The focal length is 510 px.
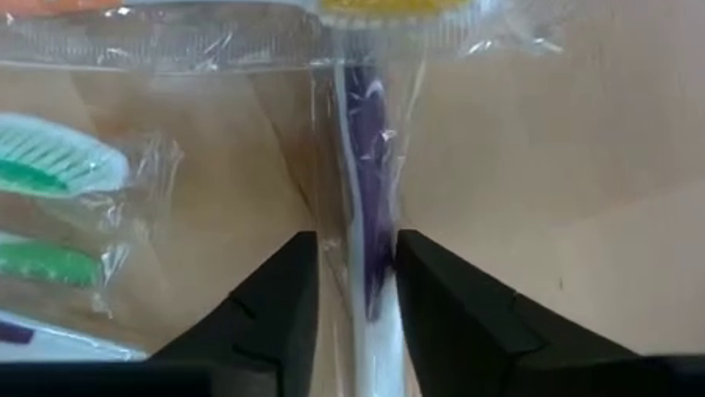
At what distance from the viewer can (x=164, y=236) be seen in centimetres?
10.9

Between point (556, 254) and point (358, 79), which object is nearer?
point (358, 79)

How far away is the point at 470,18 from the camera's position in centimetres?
10.1

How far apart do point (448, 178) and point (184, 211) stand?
0.058 m

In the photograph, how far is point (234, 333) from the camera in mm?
64

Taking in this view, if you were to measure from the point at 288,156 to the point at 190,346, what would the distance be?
5.4cm

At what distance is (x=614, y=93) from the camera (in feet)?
0.365

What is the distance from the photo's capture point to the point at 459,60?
0.345ft

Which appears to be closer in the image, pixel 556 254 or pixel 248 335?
pixel 248 335

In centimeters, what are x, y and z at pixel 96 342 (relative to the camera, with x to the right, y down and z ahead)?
(-5.6, 3.2, 11.0)

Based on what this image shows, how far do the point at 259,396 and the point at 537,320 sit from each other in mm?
39

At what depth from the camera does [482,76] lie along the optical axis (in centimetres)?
10.7

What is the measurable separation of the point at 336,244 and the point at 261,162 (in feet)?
0.079

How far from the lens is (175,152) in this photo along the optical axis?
0.340 feet

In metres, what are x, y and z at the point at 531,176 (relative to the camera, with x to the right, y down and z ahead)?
(0.039, -0.005, 0.115)

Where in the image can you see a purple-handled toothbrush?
[366, 160]

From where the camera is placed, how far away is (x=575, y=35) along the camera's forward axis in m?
0.107

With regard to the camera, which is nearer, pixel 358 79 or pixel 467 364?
pixel 467 364
